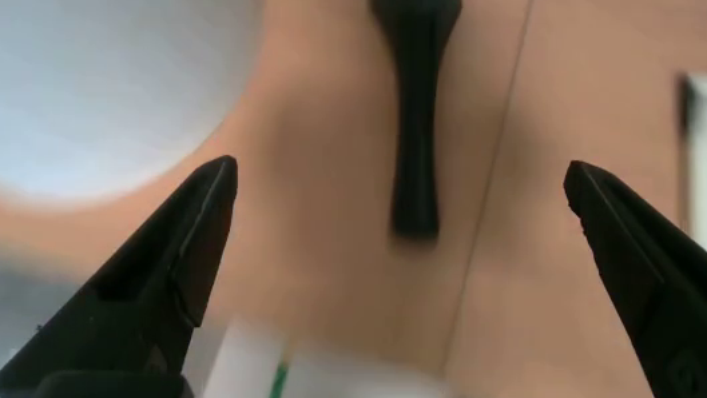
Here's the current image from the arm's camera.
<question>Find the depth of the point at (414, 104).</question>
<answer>19.2 centimeters</answer>
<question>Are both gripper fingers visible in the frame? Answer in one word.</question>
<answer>Yes</answer>
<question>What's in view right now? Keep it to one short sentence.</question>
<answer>Two dark gripper fingers, a black utensil-like handle, a round white object at the top left, and some partly visible white items on a tan wood-like surface.</answer>
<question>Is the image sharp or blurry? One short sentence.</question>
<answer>The image is blurry, especially the surface and items beyond the gripper fingers.</answer>
